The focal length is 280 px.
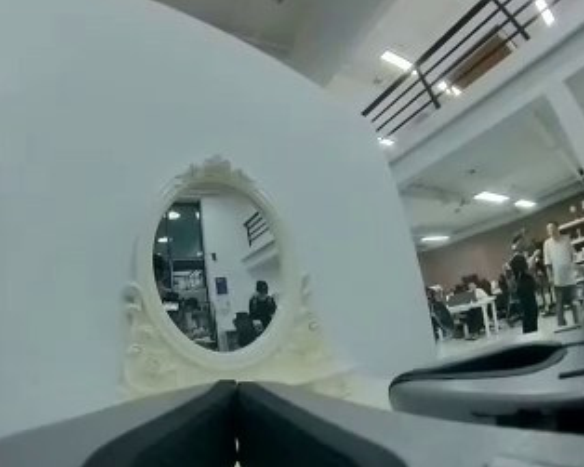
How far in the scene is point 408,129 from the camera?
11.859 feet

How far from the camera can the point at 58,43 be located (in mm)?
799

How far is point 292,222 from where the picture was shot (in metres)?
1.076

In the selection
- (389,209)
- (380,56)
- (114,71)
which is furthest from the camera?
(380,56)

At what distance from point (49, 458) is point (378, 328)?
4.023 feet

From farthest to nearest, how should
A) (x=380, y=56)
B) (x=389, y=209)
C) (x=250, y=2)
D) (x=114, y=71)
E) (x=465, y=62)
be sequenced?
(x=380, y=56), (x=250, y=2), (x=465, y=62), (x=389, y=209), (x=114, y=71)

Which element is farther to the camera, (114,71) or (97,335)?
(114,71)

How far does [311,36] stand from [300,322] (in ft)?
17.269

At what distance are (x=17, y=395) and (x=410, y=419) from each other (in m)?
0.900

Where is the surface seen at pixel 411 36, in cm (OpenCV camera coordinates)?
(217.0, -333.8, 427.1)

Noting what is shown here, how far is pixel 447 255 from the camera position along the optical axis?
671.4 centimetres

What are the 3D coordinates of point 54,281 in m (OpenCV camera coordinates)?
(-0.646, 0.131, 0.593)

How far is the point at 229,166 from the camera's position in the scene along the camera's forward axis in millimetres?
950

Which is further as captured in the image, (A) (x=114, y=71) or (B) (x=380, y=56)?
(B) (x=380, y=56)

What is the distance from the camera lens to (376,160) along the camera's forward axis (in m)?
1.536

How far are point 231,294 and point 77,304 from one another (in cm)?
46.9

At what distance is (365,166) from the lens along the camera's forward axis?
57.64 inches

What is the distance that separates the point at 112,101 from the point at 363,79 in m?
5.361

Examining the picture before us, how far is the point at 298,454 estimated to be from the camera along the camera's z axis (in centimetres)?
6.9

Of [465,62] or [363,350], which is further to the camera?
[465,62]

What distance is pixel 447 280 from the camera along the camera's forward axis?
6.483 meters

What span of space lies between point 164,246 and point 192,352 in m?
0.332

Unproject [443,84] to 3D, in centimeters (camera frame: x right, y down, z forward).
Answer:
(208.6, -197.1, 346.2)
